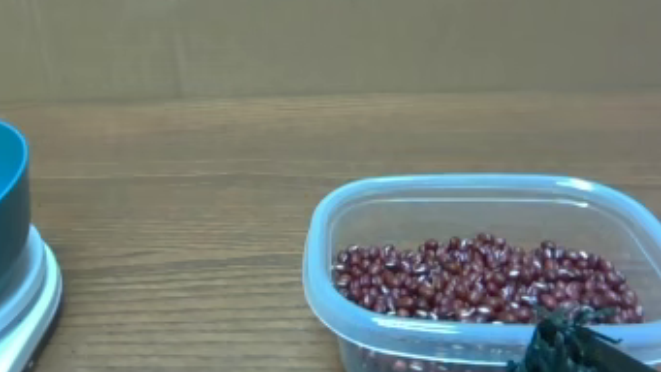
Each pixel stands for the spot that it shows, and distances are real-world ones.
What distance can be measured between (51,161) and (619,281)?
429 mm

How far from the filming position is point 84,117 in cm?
60.0

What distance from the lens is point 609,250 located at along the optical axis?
0.341m

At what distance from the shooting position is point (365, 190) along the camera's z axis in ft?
1.137

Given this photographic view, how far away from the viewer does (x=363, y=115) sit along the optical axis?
1.921ft

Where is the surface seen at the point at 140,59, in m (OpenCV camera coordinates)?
(-0.194, -0.129, 0.614)

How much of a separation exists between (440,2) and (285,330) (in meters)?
0.355

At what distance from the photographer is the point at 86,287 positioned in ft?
1.261

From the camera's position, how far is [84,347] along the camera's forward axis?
342 mm

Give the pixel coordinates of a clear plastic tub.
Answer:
(656, 336)

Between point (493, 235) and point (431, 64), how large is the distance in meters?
0.291

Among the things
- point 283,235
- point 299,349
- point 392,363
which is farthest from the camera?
point 283,235

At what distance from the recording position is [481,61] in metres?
0.609

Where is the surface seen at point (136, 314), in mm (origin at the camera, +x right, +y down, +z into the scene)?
(-114, 76, 365)

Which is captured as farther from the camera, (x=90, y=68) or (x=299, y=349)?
(x=90, y=68)

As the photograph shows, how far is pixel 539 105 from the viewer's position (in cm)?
59.1

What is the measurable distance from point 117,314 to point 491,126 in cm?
34.8
